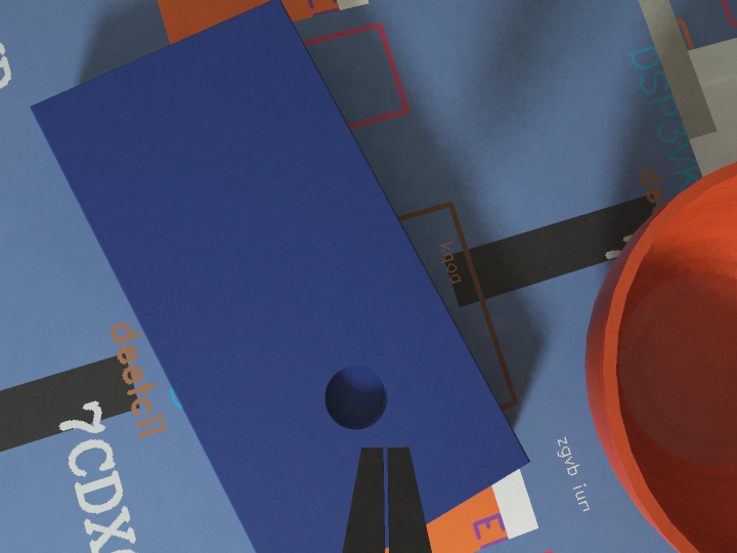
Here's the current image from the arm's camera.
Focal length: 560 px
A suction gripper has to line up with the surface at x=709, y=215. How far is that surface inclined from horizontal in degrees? 60 degrees.
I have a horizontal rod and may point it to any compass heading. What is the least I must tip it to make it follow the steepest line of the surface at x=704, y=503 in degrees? 50 degrees.
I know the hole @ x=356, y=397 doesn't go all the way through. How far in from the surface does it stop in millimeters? 6 mm.
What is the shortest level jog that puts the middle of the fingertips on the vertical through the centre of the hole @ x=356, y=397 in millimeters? 12 mm.
